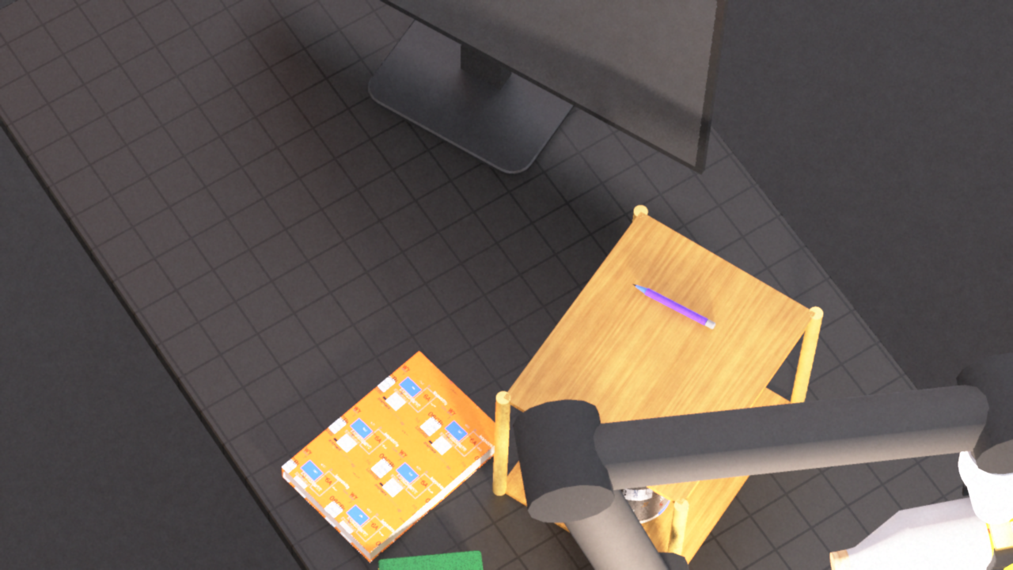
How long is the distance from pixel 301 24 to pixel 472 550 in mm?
706

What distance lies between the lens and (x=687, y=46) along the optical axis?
12.787 feet

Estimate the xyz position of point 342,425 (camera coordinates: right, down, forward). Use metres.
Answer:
(-0.182, 0.156, 4.016)

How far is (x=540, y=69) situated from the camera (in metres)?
4.123

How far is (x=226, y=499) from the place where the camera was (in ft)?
16.454

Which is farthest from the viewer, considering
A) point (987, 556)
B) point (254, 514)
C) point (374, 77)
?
point (254, 514)

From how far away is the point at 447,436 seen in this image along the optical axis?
13.164 feet

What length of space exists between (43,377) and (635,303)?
4.825 ft

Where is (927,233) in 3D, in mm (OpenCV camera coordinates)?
(608, -75, 5232)

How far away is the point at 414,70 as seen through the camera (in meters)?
4.250

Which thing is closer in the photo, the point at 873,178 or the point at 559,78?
the point at 559,78

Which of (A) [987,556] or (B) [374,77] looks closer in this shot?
(A) [987,556]

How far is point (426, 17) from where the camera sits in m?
4.175

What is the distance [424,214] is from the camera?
4.172 meters

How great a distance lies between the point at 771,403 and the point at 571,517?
70.6 cm

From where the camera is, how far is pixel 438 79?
13.926ft

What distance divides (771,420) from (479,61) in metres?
0.943
